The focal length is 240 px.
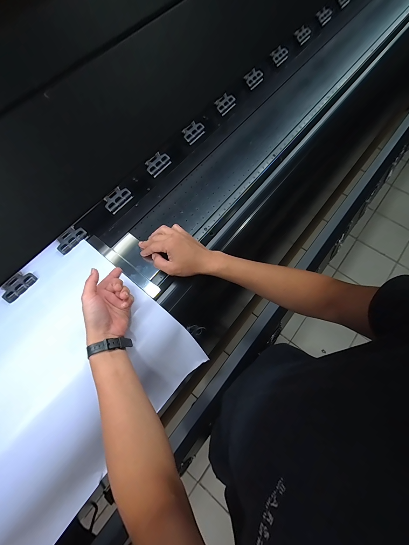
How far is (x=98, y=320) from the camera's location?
396 millimetres

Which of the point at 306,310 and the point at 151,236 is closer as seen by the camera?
the point at 306,310

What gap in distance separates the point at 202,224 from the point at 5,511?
0.659 metres

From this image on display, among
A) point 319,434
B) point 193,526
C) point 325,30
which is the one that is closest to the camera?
point 193,526

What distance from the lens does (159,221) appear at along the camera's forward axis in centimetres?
55.4

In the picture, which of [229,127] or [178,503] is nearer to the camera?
[178,503]

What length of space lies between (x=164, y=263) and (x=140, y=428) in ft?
0.903

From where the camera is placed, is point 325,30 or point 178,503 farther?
point 325,30

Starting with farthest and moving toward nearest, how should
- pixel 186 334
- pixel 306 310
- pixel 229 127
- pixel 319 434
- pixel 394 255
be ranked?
pixel 394 255 → pixel 229 127 → pixel 186 334 → pixel 306 310 → pixel 319 434

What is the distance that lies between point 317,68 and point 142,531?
1162 millimetres

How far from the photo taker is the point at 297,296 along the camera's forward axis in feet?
1.408

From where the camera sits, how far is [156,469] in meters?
0.302

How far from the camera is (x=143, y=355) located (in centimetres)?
46.7

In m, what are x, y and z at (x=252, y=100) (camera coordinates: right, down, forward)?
(0.140, -0.494, 0.681)

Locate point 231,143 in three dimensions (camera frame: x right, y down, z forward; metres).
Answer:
(0.071, -0.341, 0.625)

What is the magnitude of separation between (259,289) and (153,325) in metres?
0.222

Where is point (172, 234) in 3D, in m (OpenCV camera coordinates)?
(-0.064, -0.077, 0.475)

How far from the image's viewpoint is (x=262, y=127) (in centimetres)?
63.6

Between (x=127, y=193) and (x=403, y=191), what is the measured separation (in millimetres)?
2295

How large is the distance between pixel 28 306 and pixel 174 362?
32.9 centimetres

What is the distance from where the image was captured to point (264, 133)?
63.3 centimetres

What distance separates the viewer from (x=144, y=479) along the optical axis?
0.290 meters

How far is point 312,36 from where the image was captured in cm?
79.9
